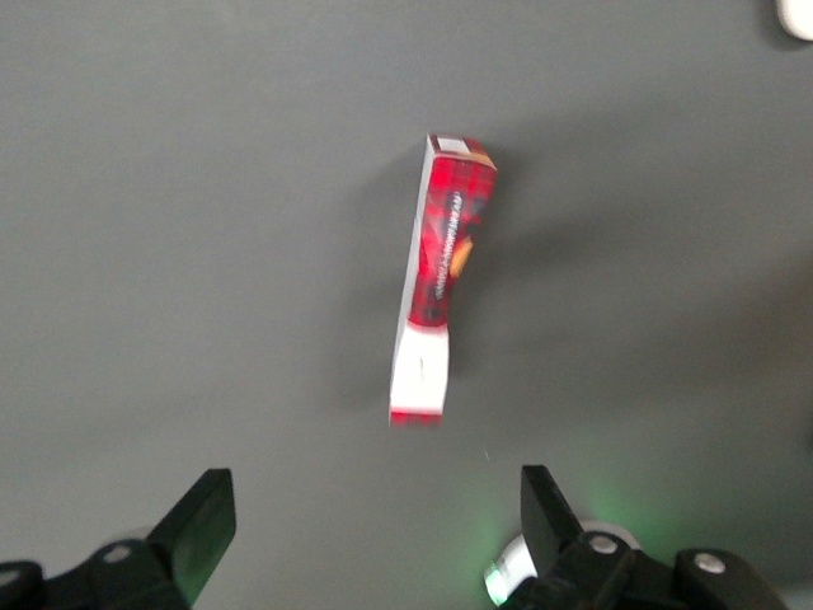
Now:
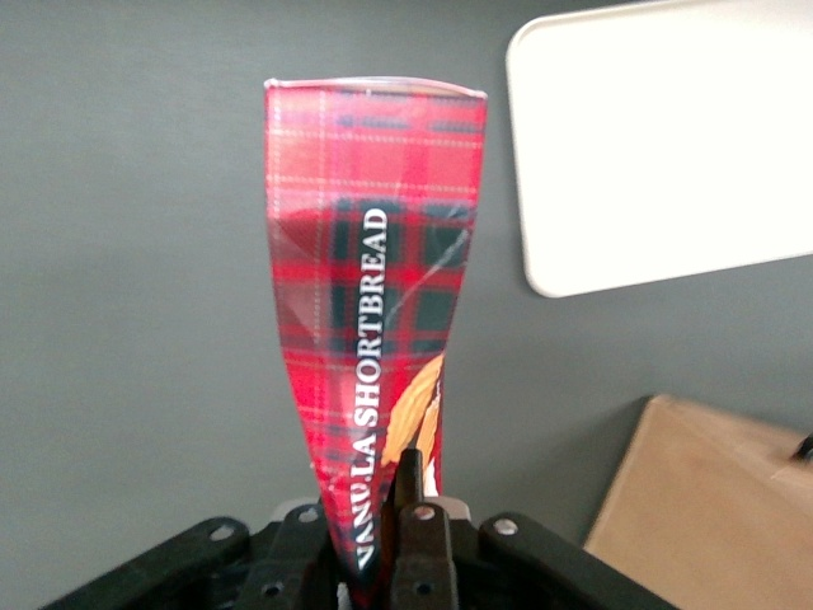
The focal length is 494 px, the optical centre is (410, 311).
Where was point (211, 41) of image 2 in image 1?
out of view
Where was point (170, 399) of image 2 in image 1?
[363, 308]
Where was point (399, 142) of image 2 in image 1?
moved
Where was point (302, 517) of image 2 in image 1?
on the gripper
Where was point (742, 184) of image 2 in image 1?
out of view
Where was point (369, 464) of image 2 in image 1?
moved
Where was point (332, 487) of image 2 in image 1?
moved
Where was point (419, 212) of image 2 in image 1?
moved
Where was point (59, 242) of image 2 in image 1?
[195, 159]
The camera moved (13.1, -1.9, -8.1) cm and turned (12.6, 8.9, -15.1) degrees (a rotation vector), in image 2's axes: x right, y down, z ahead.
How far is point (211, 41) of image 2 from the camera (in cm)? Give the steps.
Same point in image 1: out of view, so can't triangulate
Depth by eye ≈ 43.8 cm
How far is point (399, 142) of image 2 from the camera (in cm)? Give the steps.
Same point in image 1: it moved, so can't triangulate
Depth by eye ≈ 8.4 cm
